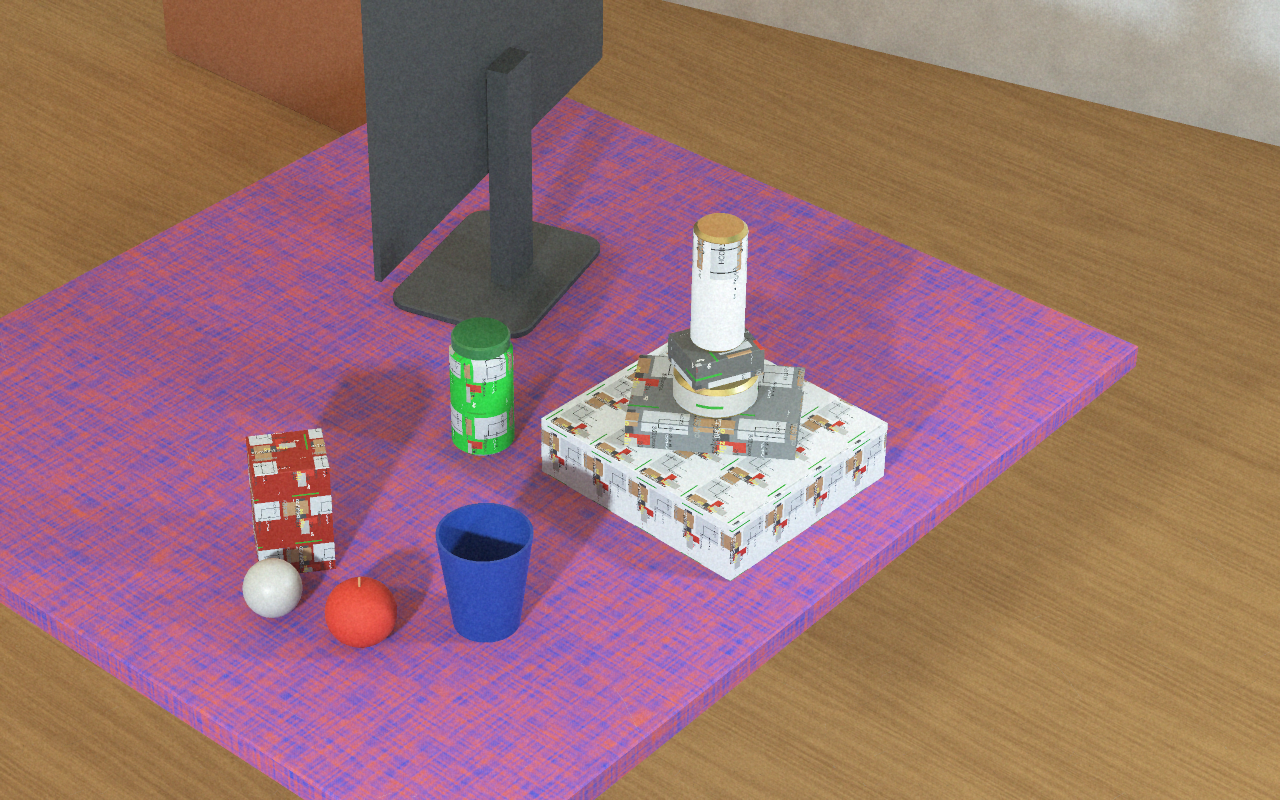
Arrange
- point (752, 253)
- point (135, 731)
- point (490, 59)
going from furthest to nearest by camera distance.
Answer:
point (135, 731) → point (752, 253) → point (490, 59)

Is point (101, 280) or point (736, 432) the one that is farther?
point (101, 280)

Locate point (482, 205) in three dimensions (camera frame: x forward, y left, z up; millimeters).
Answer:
(3341, 185, 228)

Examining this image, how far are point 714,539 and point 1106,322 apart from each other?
1.902m

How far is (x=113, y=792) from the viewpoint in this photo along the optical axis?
11.898 ft

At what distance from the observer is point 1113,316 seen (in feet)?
14.904

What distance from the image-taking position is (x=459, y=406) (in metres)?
2.907

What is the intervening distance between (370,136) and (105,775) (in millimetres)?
1181

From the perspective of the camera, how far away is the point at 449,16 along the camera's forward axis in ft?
9.579

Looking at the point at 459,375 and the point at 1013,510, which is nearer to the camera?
the point at 459,375

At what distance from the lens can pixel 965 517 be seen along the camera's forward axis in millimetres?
4112

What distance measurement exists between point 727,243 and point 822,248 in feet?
1.841

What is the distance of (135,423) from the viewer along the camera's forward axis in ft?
9.776

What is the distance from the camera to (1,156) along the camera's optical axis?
490.6 cm

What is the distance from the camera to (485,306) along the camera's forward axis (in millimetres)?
3149

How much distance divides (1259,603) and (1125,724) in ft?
1.103

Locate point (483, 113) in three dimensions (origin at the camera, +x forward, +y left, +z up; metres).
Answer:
(3.058, 0.168, 0.307)
